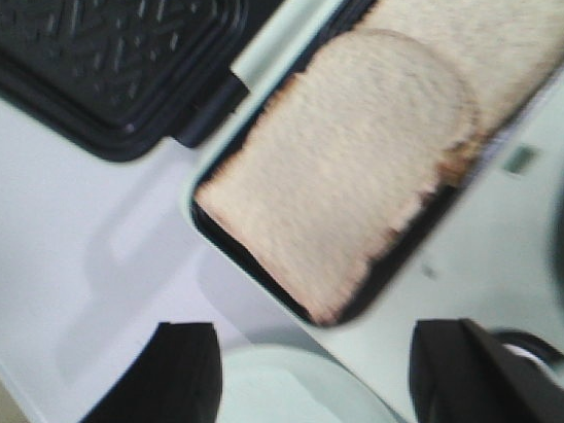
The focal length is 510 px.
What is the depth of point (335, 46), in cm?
27.8
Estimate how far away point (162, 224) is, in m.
0.381
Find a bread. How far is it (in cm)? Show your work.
Pixel: (332, 172)
Edges: (260, 262), (436, 54)
Apparent span = sqrt((436 - 260)^2 + (262 - 54)^2) = 272 px
Actual span: about 14.0 cm
Depth = focal length * actual span / apparent span = 510 * 14.0 / 272 = 26.2 cm
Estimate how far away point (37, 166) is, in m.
0.435
